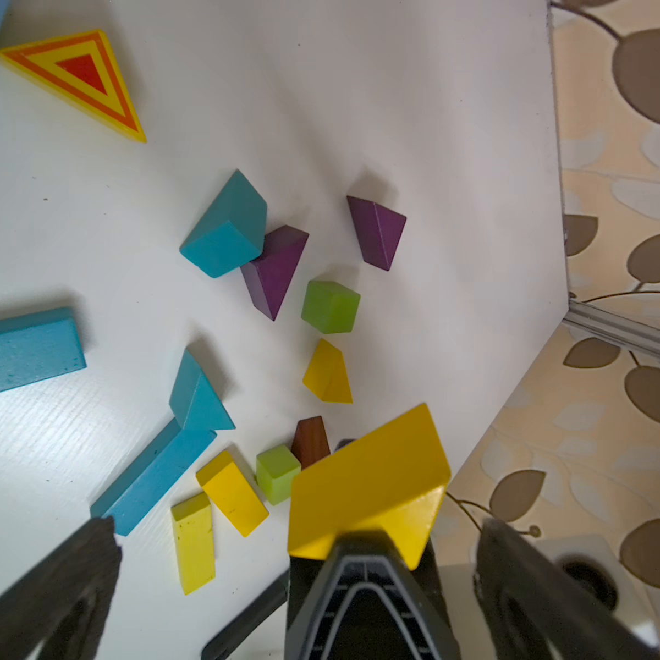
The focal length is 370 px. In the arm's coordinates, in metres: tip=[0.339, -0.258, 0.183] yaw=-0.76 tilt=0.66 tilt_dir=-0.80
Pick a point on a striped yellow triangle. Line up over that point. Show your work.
Striped yellow triangle: at (82, 81)
Where the gripper would land: (117, 308)
Gap right in the image: about 0.002 m
Gap up in the image: about 0.101 m
Image right, in the arm's axes = (cos(yaw), sin(yaw)) = (cos(-0.76), sin(-0.76)) = (0.725, -0.689)
Image up, in the arm's axes = (-sin(yaw), cos(yaw)) = (0.689, 0.725)
Move = gap right * image right + gap up * image up = 0.002 * (0.725, -0.689) + 0.101 * (0.689, 0.725) = (0.071, 0.072) m
Target = tip + move = (0.339, -0.258) + (0.071, 0.072) = (0.410, -0.186) m
Distance to move = sqrt(0.071^2 + 0.072^2) = 0.101 m
Lined up to begin with (within 0.02 m)? 0.101 >= 0.02, so no
